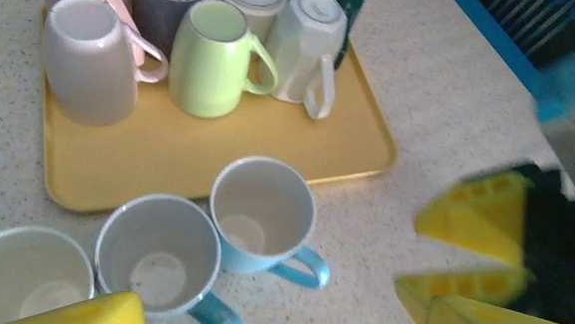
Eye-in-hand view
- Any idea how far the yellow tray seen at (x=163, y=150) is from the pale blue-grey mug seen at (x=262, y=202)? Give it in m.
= 0.123
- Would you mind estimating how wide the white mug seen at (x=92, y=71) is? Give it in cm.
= 10.9
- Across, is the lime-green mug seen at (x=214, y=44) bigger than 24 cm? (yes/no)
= No.
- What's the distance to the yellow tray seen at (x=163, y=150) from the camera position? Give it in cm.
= 39.9
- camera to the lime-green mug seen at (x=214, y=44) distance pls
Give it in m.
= 0.348
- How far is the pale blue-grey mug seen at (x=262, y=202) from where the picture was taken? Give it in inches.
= 14.0
